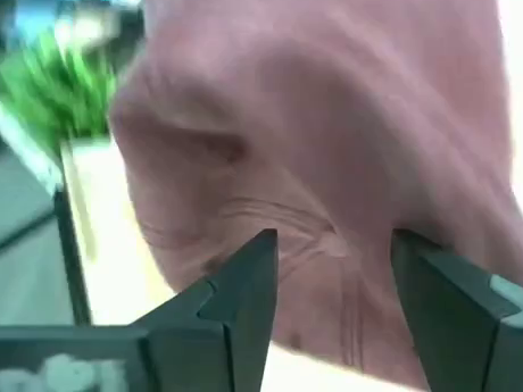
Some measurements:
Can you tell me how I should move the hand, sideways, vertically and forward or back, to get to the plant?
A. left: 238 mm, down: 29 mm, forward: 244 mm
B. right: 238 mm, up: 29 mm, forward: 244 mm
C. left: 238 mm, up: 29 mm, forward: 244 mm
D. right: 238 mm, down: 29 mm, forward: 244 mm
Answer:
C.
